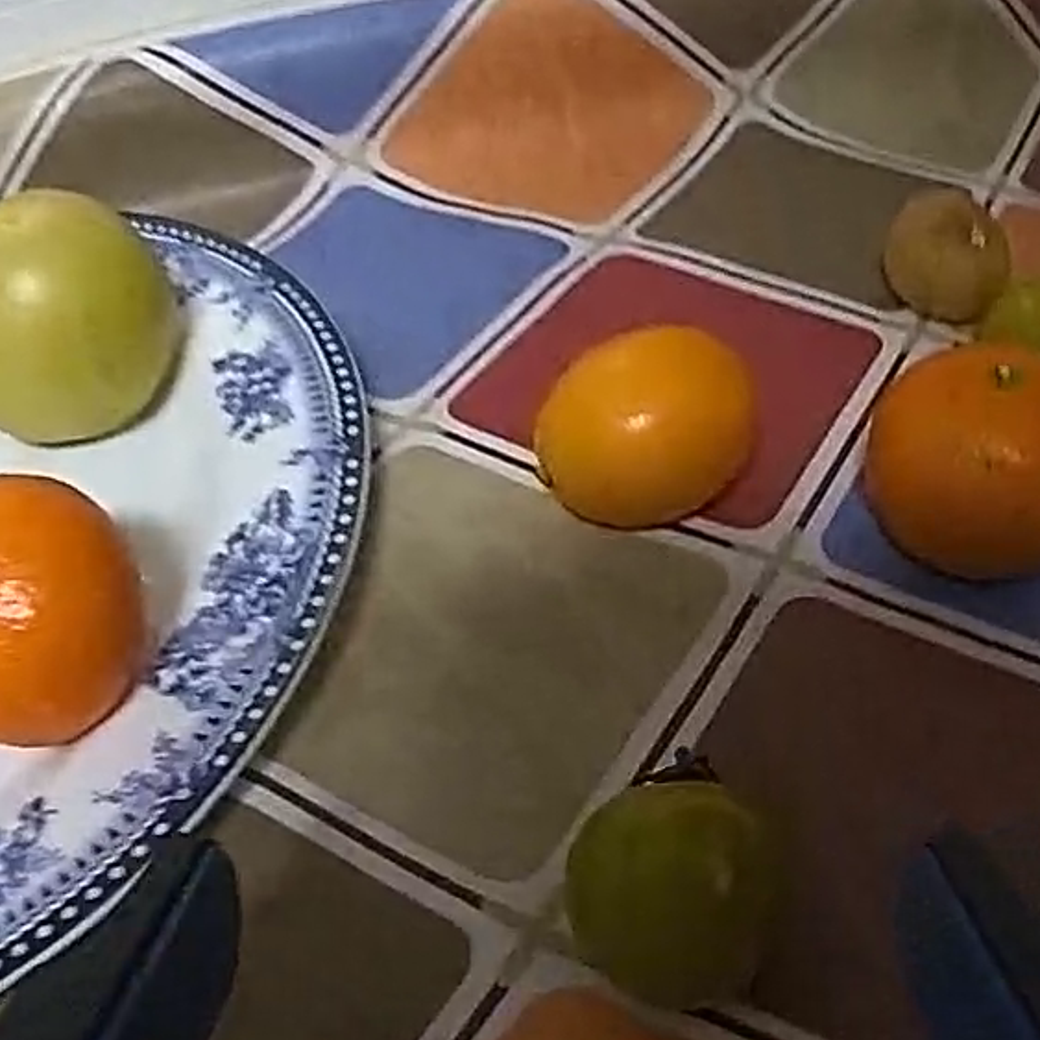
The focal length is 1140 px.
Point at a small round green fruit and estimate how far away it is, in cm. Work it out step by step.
Position in the image: (675, 896)
Edge pixels: (621, 991), (725, 783)
Apparent size = √((725 − 621)² + (991 − 783)²) = 233 px
Actual size ≈ 2.8 cm
Distance = focal length × actual size / apparent size = 1140 × 2.8 / 233 = 13.7 cm
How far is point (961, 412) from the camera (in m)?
0.169
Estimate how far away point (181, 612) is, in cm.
17.6
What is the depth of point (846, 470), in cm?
20.4
